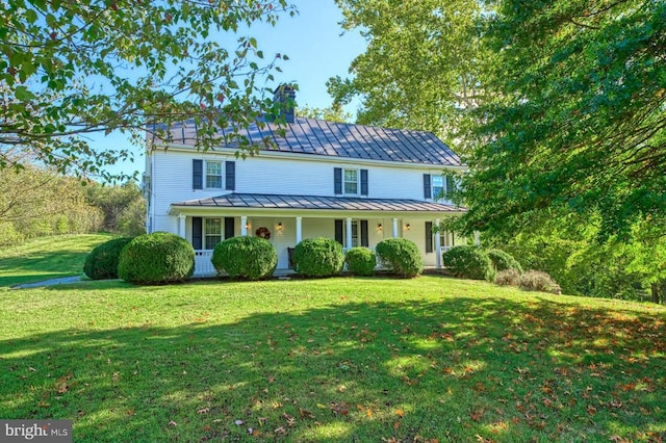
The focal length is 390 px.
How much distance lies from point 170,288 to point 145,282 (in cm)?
130

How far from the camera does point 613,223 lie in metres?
4.86

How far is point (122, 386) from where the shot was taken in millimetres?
4016

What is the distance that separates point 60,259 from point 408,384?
89.7 ft

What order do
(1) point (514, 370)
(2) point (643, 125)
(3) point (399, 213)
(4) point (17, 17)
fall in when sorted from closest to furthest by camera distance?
1. (4) point (17, 17)
2. (1) point (514, 370)
3. (2) point (643, 125)
4. (3) point (399, 213)

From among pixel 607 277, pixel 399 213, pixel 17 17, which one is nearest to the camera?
pixel 17 17

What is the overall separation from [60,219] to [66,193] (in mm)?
21082

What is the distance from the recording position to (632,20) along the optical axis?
5301mm

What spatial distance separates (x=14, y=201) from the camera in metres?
13.5

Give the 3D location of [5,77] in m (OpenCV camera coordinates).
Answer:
(-2.31, -1.02, 2.76)

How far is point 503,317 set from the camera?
7801 millimetres

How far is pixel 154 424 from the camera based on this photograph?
3299 millimetres

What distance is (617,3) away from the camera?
672cm

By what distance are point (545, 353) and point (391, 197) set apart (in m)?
13.3

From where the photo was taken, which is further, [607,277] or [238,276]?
[607,277]

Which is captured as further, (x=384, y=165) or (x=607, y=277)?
(x=607, y=277)

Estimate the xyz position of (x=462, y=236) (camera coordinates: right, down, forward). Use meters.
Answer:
(2.64, 0.31, 7.95)

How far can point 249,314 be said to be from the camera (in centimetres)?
764

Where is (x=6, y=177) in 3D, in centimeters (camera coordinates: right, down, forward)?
(-1138, -154, 1362)

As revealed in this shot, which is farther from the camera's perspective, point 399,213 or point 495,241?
point 399,213

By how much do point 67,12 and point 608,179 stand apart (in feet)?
22.2

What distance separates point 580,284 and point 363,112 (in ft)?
60.6

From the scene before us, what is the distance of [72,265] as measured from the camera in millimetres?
22312
